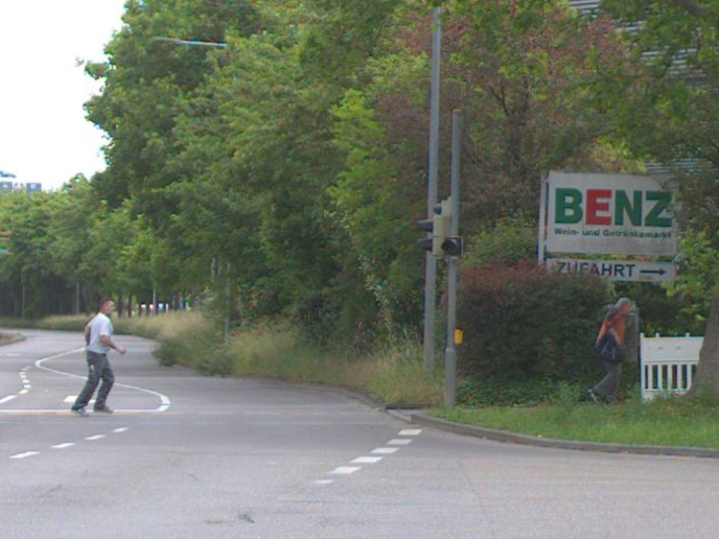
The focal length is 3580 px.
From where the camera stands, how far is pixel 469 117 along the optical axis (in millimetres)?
57735

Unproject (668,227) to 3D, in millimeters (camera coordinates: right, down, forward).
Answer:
(4761, -644, 55183)

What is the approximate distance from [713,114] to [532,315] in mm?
4802

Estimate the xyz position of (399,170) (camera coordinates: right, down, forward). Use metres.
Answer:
(0.68, -1.64, 60.17)

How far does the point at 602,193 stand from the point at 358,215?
11281 mm

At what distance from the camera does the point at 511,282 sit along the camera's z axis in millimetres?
53585

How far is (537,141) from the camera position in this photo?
5955cm

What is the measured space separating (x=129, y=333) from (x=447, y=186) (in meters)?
9.47

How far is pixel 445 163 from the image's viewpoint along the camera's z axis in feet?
193

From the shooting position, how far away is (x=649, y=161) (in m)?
58.1

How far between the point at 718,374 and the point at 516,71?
1026 cm

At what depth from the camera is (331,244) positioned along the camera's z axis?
2934 inches

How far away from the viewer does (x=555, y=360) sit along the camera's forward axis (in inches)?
2200

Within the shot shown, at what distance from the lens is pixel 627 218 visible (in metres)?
55.2

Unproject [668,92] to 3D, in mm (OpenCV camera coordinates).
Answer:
(4559, -2604, 52932)

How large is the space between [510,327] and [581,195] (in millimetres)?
2934

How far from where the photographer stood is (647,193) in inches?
2174
